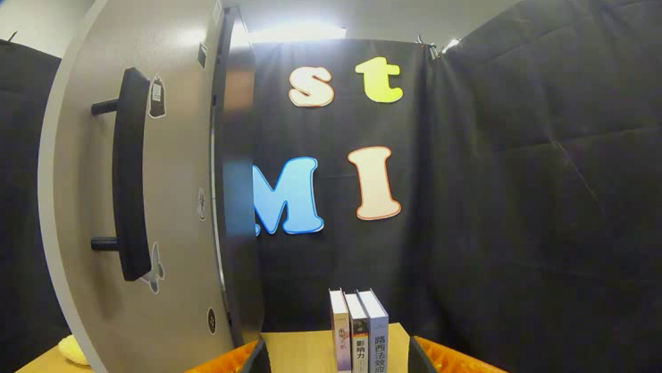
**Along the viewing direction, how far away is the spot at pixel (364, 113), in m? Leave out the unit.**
1.096

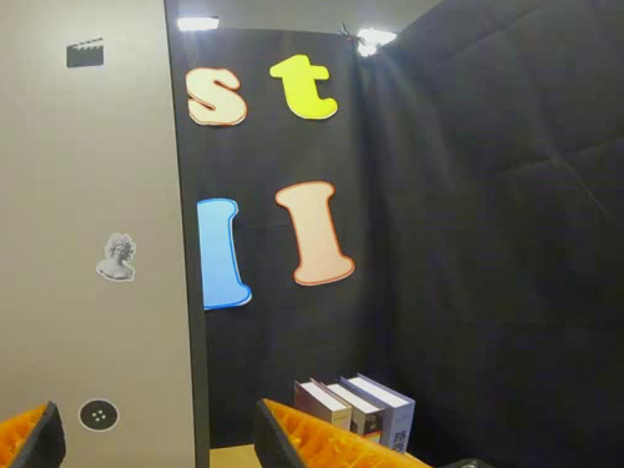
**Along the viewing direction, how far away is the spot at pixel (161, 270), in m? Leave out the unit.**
0.377

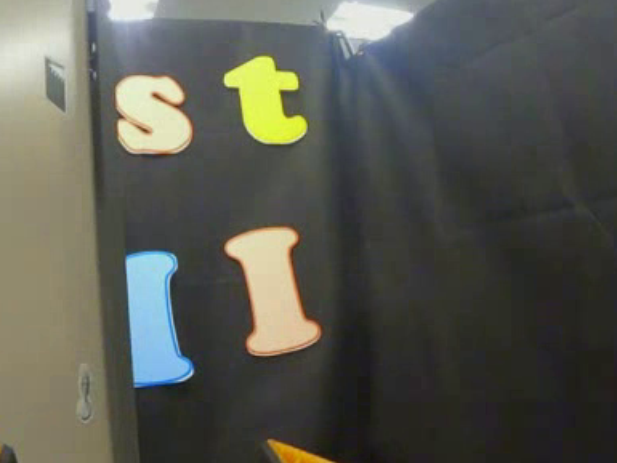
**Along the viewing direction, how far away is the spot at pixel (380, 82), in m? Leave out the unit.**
1.230

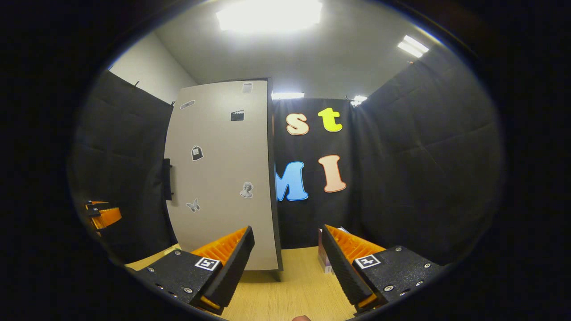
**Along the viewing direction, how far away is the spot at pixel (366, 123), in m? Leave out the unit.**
0.959

